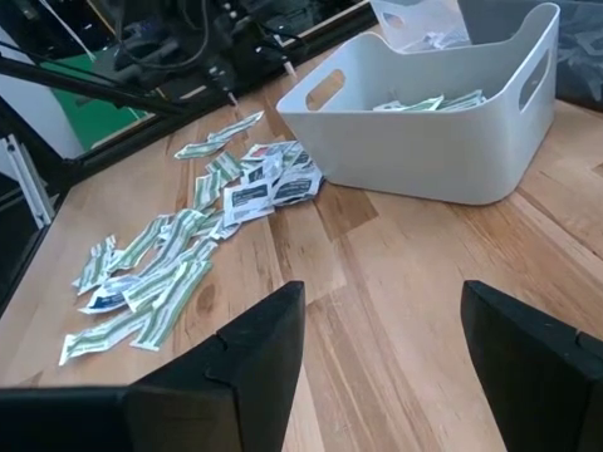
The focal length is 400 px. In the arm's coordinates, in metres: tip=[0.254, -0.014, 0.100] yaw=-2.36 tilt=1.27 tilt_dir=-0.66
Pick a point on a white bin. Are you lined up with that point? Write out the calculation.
White bin: pixel (447, 156)
Where the gripper would land if lowered straight down: below the picture
Gap right in the picture ≈ 0.031 m
Gap up in the picture ≈ 0.156 m
Picture right, in the arm's axes = (cos(yaw), sin(yaw)) = (cos(-2.36), sin(-2.36)) = (-0.710, -0.704)
Picture up, in the arm's axes = (-sin(yaw), cos(yaw)) = (0.704, -0.710)
Move = gap right × picture right + gap up × picture up = 0.031 × (-0.710, -0.704) + 0.156 × (0.704, -0.710) = (0.088, -0.133) m
New position = tip + move = (0.254, -0.014) + (0.088, -0.133) = (0.342, -0.147) m
Distance to move = √(0.088² + (-0.133)²) = 0.159 m
Lined up (within 0.02 m)? 0.159 ≥ 0.02, so no
